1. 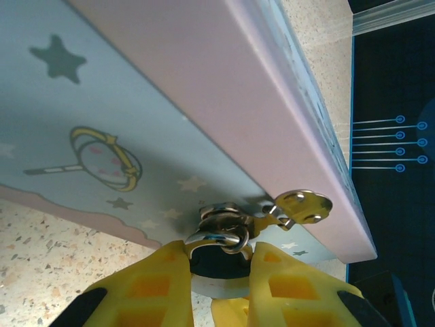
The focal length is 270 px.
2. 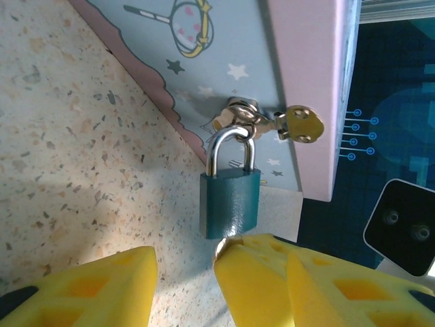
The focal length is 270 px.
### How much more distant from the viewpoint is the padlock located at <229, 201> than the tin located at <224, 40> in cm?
2.6

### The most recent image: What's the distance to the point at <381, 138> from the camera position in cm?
62.0

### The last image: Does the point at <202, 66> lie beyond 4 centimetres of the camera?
Yes.

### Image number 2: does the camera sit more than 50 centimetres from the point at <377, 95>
Yes.

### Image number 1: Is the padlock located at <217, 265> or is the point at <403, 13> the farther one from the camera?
point at <403, 13>

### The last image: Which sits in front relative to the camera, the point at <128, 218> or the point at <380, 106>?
point at <128, 218>

